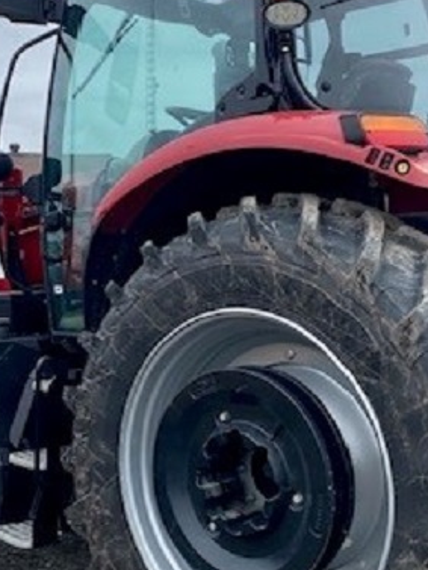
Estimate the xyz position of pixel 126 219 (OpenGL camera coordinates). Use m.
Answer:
(-0.29, 0.21, -3.92)

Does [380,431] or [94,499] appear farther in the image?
[94,499]

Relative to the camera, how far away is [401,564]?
2970 millimetres

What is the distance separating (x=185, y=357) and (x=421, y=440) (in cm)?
91

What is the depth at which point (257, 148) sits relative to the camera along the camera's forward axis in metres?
3.30

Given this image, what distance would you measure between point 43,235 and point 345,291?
1703mm

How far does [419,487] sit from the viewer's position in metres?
2.95

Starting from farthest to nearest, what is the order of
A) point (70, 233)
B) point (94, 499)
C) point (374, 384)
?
point (70, 233), point (94, 499), point (374, 384)

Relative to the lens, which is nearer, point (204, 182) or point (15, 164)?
point (204, 182)

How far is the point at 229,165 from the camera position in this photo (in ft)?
11.8

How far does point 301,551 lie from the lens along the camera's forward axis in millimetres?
3245

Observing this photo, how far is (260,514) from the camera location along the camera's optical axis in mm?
3344

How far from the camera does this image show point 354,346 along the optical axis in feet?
10.1

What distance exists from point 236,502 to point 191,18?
64.1 inches

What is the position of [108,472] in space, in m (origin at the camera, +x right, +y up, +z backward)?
(-0.33, -0.58, -3.62)

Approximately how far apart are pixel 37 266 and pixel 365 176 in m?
1.79

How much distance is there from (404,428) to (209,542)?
33.1 inches

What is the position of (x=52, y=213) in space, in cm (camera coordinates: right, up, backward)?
(-61, 27, -441)

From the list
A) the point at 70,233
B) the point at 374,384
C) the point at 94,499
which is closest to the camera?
the point at 374,384

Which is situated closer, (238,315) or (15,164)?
(238,315)

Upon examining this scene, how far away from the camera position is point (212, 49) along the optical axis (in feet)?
12.7

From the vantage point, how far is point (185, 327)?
3448mm

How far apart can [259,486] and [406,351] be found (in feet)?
2.21
